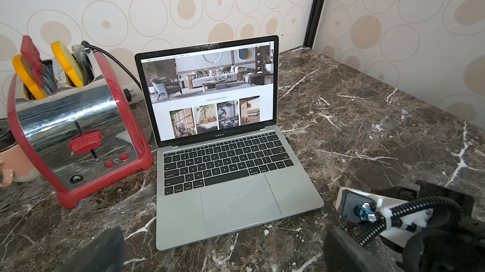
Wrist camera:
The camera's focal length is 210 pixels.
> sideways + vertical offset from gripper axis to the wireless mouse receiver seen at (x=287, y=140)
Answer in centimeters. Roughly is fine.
16 right / 17 down
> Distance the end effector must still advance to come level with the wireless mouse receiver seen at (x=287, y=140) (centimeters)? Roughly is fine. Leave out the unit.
36
